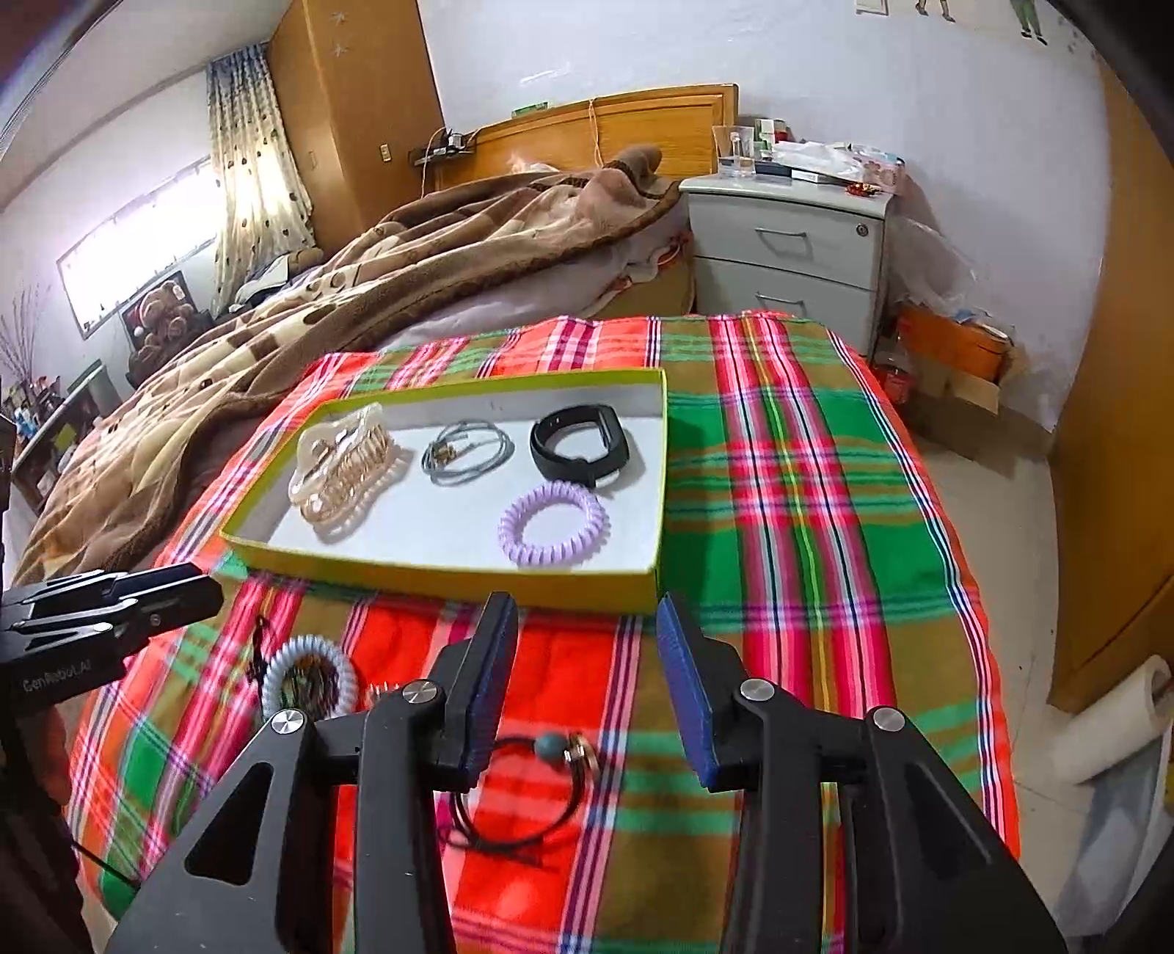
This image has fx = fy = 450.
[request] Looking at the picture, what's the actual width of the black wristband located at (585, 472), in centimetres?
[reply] Something like 5.2 centimetres.
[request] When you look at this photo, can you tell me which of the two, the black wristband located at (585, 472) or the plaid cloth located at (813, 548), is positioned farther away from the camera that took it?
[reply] That's the black wristband.
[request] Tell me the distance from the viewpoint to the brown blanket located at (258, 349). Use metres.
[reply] I'd say 0.734 metres.
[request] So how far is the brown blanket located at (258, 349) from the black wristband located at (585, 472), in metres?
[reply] It comes to 0.892 metres.
